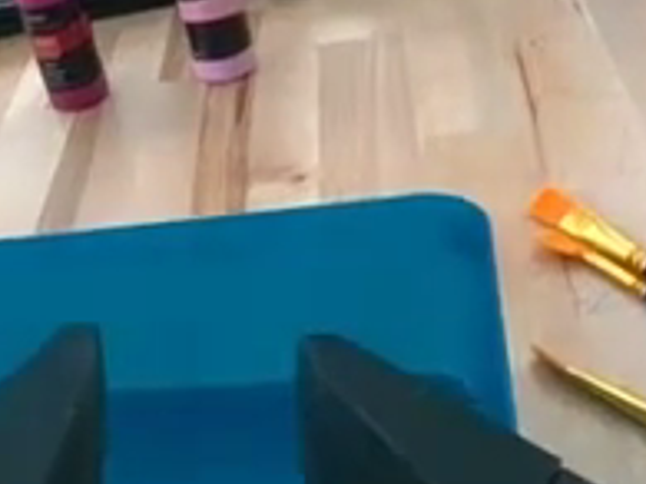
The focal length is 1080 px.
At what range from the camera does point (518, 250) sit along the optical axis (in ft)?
1.392

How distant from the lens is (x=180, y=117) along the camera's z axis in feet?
1.778

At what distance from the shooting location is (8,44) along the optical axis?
647mm

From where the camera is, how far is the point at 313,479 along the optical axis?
0.103 m

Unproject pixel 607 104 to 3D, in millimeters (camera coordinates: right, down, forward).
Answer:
(119, -60, 492)

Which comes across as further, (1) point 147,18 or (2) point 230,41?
(1) point 147,18

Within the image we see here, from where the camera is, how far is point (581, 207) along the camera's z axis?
16.62 inches

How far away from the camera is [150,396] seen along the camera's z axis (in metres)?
0.387

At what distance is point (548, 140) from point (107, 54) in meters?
0.264

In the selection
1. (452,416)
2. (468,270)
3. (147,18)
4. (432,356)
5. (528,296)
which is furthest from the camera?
(147,18)

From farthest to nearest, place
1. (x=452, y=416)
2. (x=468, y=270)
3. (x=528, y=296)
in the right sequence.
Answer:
(x=528, y=296)
(x=468, y=270)
(x=452, y=416)

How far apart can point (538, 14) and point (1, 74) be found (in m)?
0.300

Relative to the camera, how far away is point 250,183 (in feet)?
1.596

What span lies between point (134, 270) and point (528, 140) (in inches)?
7.76

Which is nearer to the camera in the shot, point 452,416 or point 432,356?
point 452,416

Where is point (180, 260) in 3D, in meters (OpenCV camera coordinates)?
(-0.048, 0.006, 0.357)

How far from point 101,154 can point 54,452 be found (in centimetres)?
46.6

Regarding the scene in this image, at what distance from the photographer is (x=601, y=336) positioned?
15.06 inches

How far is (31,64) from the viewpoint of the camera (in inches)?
24.42

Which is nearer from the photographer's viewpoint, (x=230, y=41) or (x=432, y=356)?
(x=432, y=356)

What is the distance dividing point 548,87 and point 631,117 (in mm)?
43

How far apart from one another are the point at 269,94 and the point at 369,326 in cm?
20.9

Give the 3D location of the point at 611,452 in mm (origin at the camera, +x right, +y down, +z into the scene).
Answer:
(83, 62, 345)
